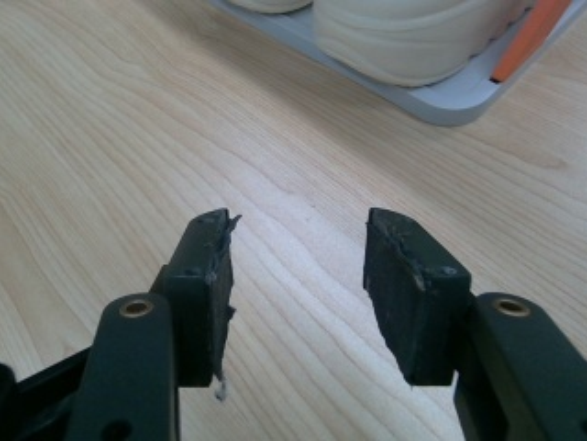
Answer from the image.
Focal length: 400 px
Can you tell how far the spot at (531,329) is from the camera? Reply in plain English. Somewhere near 6.7 cm.
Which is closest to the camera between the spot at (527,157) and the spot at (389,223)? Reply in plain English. The spot at (389,223), by the look of it.
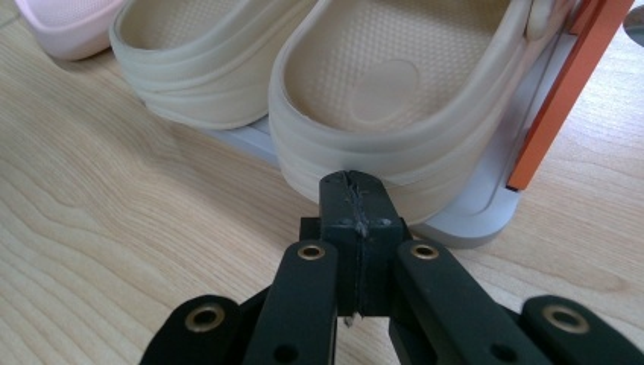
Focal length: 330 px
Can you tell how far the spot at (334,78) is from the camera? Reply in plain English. Somewhere near 14.0 cm.
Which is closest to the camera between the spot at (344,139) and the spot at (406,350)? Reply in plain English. The spot at (406,350), by the look of it.
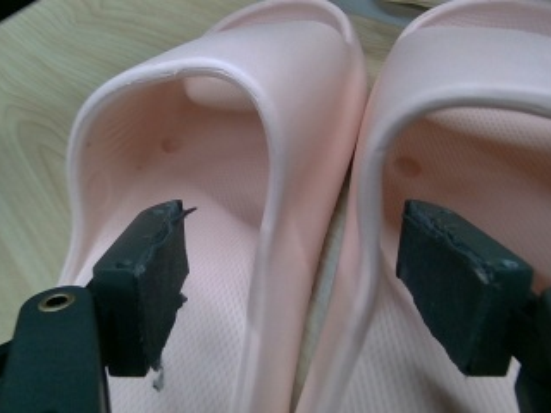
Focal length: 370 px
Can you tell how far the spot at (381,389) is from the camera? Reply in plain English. Somewhere near 12.4 cm.
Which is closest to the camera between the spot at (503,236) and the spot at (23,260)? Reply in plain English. The spot at (503,236), by the look of it.
